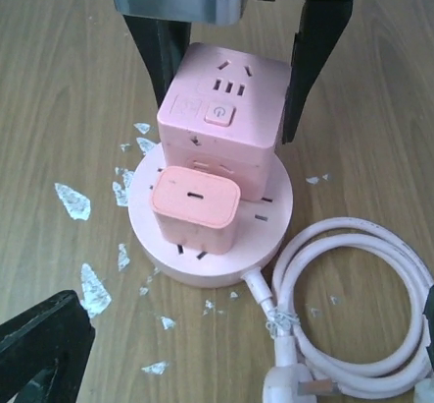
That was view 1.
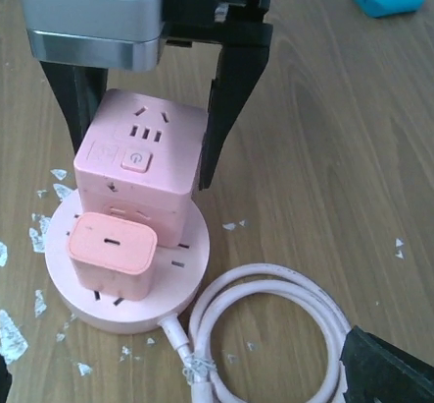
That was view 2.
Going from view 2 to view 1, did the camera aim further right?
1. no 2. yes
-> 1
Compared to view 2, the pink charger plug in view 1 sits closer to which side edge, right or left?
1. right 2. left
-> 1
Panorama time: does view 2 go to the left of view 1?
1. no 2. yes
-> 1
